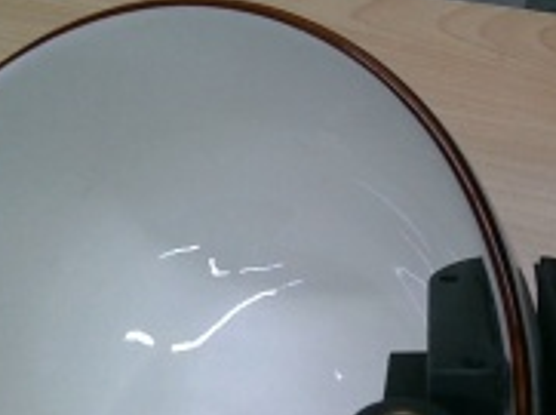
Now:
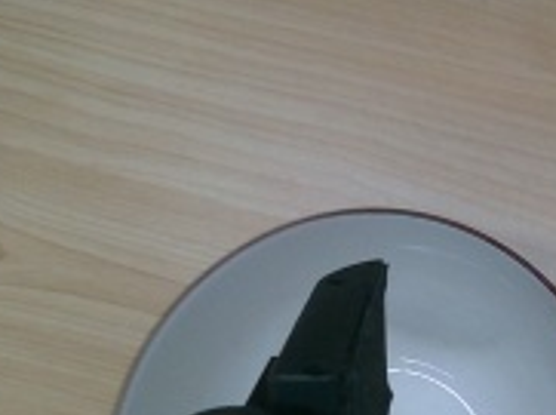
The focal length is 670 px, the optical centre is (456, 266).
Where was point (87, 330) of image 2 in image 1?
hidden
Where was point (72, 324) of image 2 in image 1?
hidden
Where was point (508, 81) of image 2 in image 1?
[528, 134]
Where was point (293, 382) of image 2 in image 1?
on the gripper
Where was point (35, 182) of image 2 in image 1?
hidden
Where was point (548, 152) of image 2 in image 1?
out of view
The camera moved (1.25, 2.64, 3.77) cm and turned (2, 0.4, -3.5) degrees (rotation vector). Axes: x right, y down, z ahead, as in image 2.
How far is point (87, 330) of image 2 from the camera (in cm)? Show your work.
In image 1: hidden, so can't triangulate
Depth by eye ≈ 23.2 cm
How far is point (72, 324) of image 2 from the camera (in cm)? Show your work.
In image 1: hidden, so can't triangulate
Depth by eye ≈ 23.3 cm
